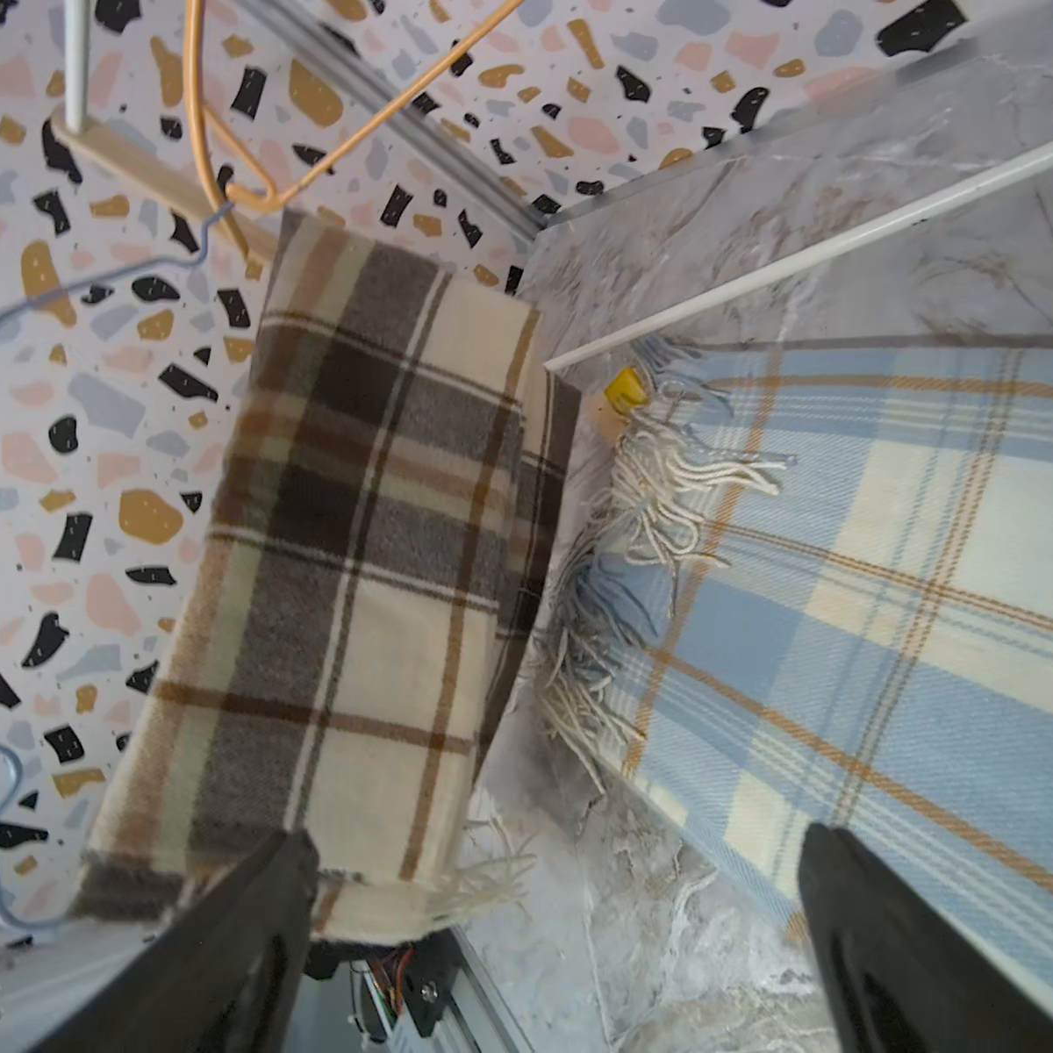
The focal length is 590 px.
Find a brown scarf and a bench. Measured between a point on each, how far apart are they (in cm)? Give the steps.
Brown scarf: at (361, 566), depth ≈ 34.0 cm
Bench: at (918, 227), depth ≈ 38.7 cm
Offset in the image plane ≈ 40.3 cm
Depth offset = 38.7 − 34.0 = 4.7 cm
Distance = √(offset in the image plane² + depth offset²) = √(40.3² + 4.7²) = 40.6 cm
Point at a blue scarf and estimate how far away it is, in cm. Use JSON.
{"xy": [1008, 639], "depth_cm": 27.2}
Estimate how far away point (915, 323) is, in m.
0.37
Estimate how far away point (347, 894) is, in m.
0.31
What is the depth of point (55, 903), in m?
0.68
